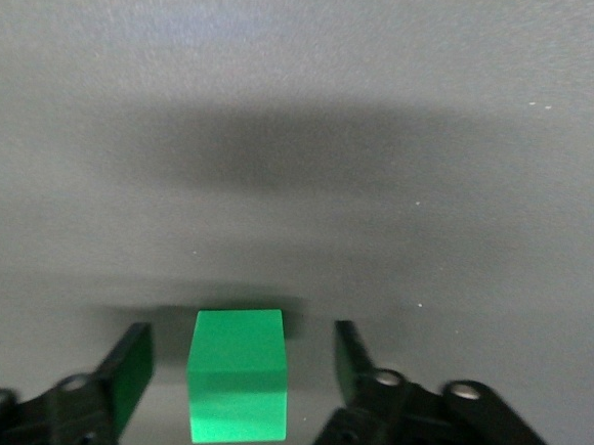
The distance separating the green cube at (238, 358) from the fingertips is 0.030 m.
